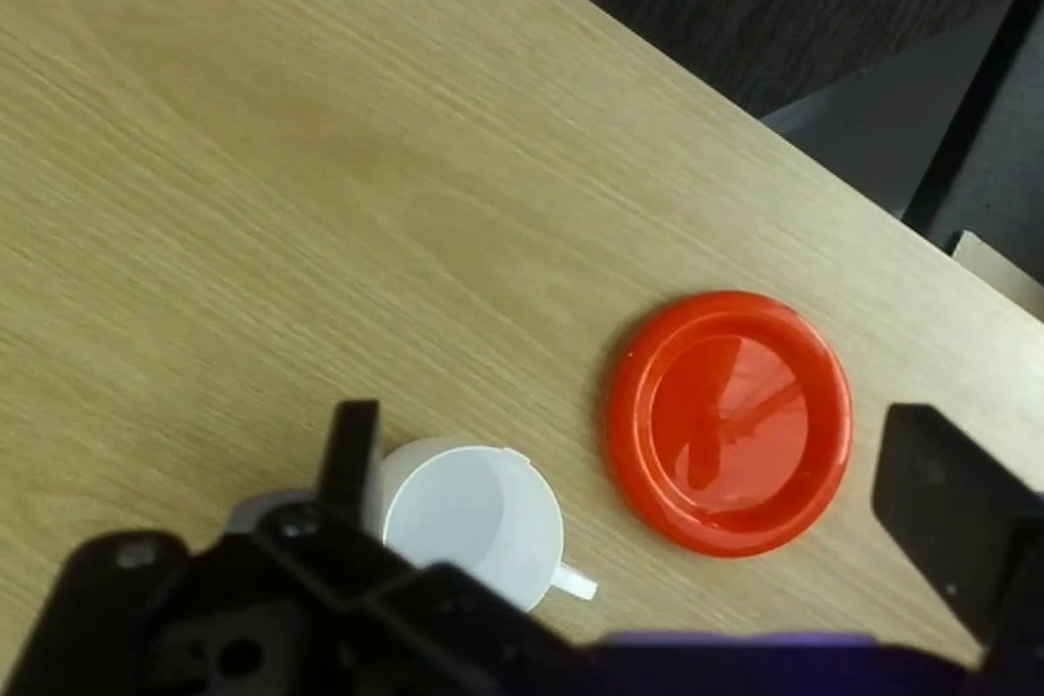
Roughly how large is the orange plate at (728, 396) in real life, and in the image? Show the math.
True size ≈ 13.3 cm
Edge pixels: (729, 293), (729, 556)
Size in pixels = 556 - 293 = 263 px
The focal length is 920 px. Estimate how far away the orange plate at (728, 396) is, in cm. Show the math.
Depth = focal length · true size / size in pixels = 920 · 13.3 / 263 = 46.5 cm
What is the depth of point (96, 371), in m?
0.402
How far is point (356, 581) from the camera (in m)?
0.101
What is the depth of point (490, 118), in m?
0.451
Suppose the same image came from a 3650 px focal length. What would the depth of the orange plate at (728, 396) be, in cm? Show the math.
Depth = focal length · true size / size in pixels = 3650 · 13.3 / 263 = 184.6 cm
